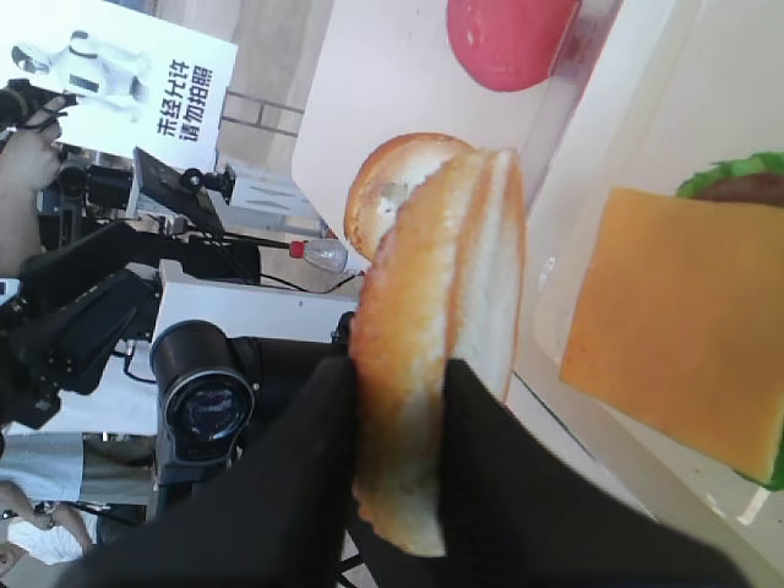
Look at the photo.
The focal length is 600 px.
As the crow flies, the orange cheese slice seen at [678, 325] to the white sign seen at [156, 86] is 282 centimetres.
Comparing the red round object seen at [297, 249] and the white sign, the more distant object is the white sign.
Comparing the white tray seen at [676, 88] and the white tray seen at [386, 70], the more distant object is the white tray seen at [386, 70].
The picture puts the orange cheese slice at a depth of 21 centimetres.
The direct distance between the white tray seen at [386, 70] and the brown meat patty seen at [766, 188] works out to 41 centimetres.
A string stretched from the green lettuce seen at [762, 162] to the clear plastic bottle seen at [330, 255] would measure 99 centimetres.
